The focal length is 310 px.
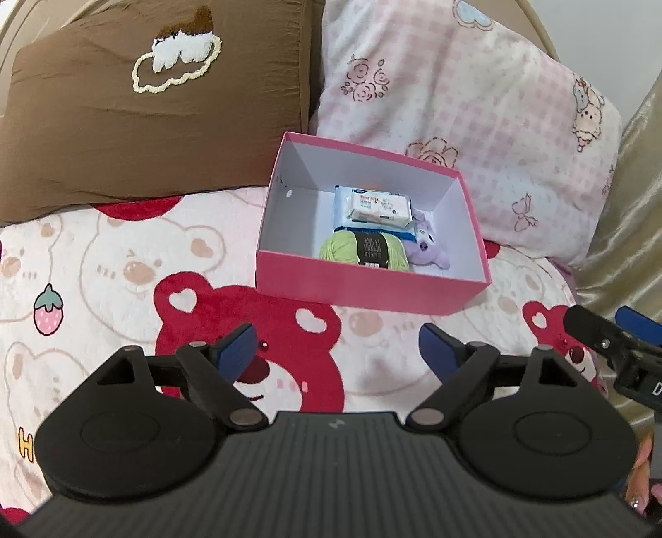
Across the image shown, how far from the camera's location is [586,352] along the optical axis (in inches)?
17.03

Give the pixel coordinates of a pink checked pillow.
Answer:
(463, 95)

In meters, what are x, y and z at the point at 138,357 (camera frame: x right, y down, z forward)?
(-0.061, 0.032, 0.078)

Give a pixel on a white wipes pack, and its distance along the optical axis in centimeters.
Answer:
(379, 206), 41.4 centimeters

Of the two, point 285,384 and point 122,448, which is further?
point 285,384

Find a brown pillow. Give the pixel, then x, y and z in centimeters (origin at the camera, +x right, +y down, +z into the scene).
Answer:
(157,103), at (-25.1, -21.6, 34.8)

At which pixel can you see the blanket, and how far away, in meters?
(124, 265), 0.360 meters

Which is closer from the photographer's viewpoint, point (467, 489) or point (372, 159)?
point (467, 489)

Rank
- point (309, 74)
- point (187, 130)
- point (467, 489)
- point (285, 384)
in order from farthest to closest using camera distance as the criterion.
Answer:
1. point (309, 74)
2. point (187, 130)
3. point (285, 384)
4. point (467, 489)

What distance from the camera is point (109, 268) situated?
0.35m

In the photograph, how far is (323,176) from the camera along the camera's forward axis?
480 mm

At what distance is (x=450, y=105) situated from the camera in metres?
0.41

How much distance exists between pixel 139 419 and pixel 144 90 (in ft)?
1.50

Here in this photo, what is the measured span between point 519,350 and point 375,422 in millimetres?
477

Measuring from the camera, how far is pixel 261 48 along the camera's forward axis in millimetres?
343

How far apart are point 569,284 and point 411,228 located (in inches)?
16.27

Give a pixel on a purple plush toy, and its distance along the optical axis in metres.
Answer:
(430,250), 0.453 metres

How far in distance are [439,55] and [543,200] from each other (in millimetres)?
326

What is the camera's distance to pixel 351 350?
1.240 feet

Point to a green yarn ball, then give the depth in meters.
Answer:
(364, 250), 0.374 meters

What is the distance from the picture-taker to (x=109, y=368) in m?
0.07

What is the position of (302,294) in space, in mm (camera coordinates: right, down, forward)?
(-40, 49, 385)

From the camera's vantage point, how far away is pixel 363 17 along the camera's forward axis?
0.34 m
